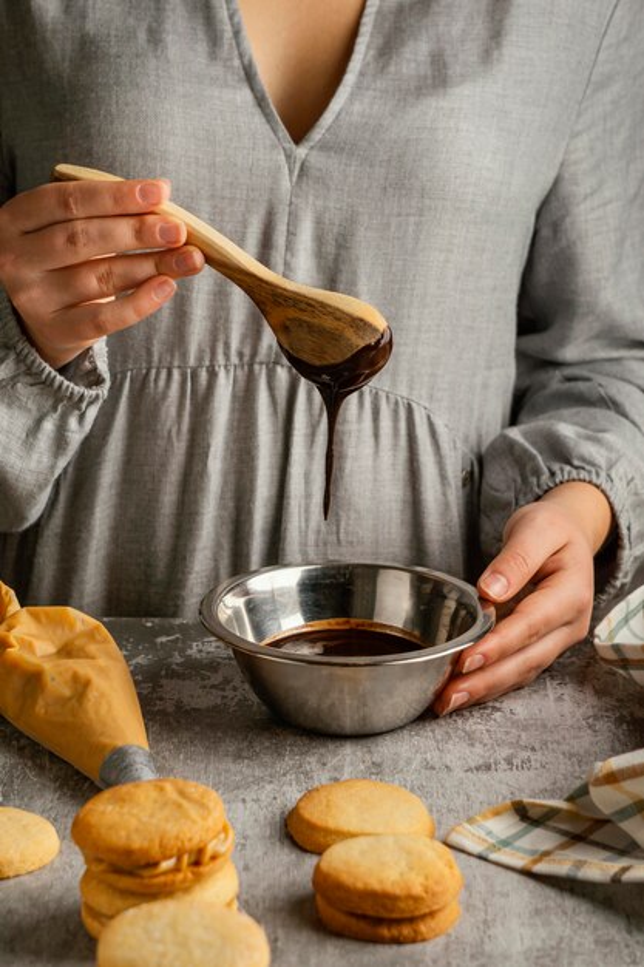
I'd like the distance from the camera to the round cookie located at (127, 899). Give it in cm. 74 centimetres
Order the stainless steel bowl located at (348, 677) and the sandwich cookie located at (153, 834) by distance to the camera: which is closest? the sandwich cookie
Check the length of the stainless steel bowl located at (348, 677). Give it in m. 0.14 metres
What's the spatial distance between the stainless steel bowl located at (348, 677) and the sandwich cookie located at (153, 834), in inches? 6 inches
